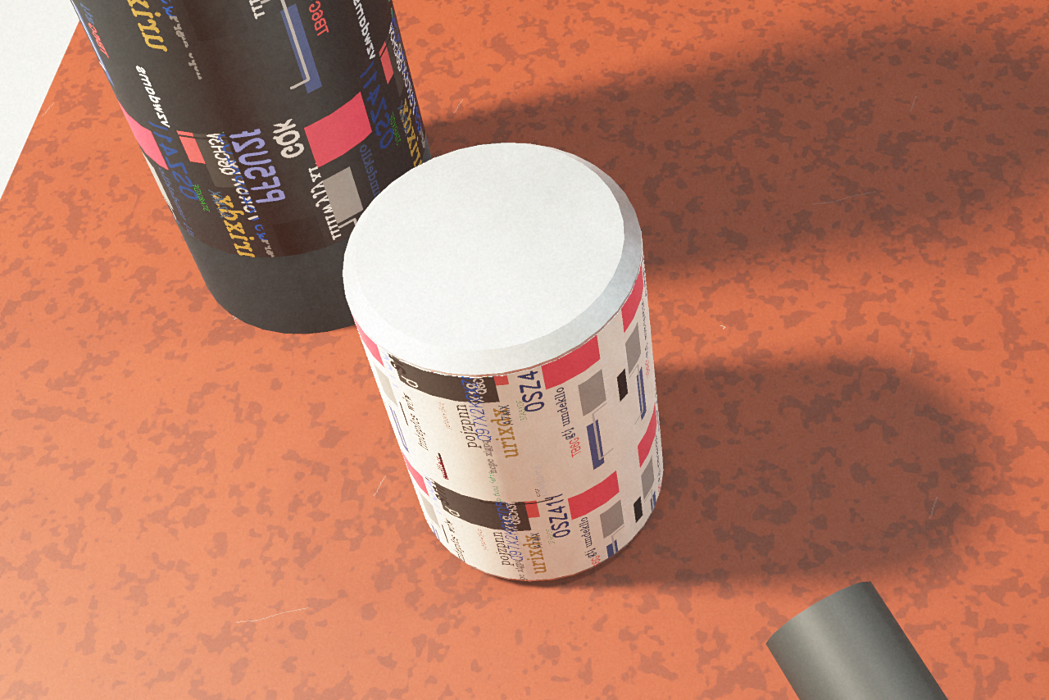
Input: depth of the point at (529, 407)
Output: 347 millimeters.
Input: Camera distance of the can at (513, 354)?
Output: 334 millimeters.
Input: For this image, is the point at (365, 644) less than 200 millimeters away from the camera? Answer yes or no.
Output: No.
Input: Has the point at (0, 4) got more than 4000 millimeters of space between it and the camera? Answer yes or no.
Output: No.
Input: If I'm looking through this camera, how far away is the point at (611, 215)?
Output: 354 millimeters.
